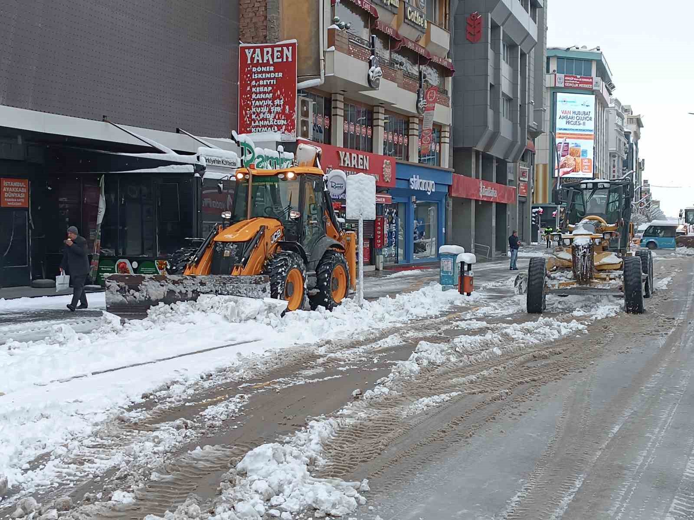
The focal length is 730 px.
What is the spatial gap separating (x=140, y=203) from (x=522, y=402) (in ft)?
42.4

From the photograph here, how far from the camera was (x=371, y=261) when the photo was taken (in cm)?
3066

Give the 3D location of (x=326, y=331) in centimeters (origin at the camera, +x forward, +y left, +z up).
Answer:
(1088, 30, -107)

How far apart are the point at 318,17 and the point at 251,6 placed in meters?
2.14

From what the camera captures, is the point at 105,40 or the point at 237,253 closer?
the point at 237,253

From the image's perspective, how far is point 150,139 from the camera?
18656 millimetres

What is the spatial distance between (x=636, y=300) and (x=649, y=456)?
29.2 ft

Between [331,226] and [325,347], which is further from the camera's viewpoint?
[331,226]

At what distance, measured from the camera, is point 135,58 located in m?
19.0

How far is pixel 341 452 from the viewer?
539 centimetres

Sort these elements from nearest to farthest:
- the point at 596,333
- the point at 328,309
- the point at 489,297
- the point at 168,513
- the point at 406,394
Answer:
the point at 168,513 < the point at 406,394 < the point at 596,333 < the point at 328,309 < the point at 489,297

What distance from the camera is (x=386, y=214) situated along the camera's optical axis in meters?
32.0

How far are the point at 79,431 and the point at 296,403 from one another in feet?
6.42

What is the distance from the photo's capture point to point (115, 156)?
1802cm

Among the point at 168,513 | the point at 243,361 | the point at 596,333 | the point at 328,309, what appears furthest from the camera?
the point at 328,309

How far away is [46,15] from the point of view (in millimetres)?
16438

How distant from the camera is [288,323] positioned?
36.4ft

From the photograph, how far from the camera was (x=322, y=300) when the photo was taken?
44.2 feet

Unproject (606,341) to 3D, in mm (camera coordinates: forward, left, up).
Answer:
(10672, -3787, -1193)

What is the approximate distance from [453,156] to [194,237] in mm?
27474

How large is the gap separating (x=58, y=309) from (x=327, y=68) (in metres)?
13.4

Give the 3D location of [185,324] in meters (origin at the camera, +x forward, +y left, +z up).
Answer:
(10.37, 2.28, -0.91)

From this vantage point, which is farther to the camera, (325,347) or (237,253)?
(237,253)
